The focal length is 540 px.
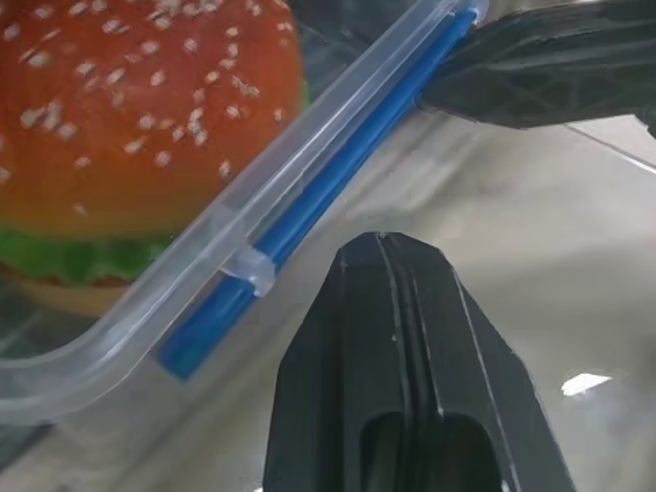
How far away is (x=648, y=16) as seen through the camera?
0.418 ft

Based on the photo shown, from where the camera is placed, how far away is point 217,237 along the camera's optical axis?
106mm

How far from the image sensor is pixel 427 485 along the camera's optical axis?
0.062m

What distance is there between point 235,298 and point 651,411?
5.43 inches

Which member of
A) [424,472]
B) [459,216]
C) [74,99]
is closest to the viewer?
[424,472]

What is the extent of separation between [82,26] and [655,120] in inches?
6.16

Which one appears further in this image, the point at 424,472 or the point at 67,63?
the point at 67,63

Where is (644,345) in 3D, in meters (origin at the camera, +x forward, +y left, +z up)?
(0.180, -0.108, -0.034)

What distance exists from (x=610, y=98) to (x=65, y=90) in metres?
0.133

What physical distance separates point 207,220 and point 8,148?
0.157 feet

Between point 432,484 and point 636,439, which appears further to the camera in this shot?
point 636,439

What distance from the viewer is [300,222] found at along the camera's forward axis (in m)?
0.121

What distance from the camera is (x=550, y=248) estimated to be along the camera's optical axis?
204mm

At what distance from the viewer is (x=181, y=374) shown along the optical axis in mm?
103

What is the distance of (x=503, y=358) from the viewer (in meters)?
0.065

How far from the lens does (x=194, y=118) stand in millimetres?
125

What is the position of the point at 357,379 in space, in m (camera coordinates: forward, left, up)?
(0.062, -0.003, -0.015)
